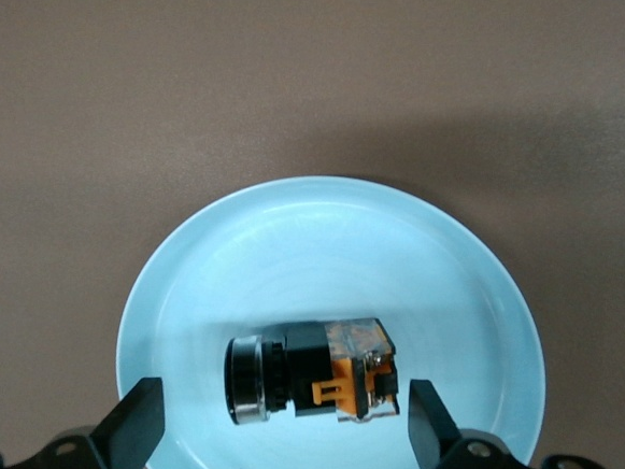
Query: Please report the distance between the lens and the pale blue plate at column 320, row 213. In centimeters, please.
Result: Maybe 17 centimeters.
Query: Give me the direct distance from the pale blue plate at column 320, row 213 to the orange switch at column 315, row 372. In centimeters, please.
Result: Just about 6 centimeters.
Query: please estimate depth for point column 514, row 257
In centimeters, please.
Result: I'd say 18 centimeters.
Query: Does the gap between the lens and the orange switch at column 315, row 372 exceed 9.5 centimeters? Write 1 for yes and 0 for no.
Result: 1
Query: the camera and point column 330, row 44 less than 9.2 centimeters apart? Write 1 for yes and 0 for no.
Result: 0
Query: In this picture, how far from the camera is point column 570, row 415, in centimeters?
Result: That's 19 centimeters.
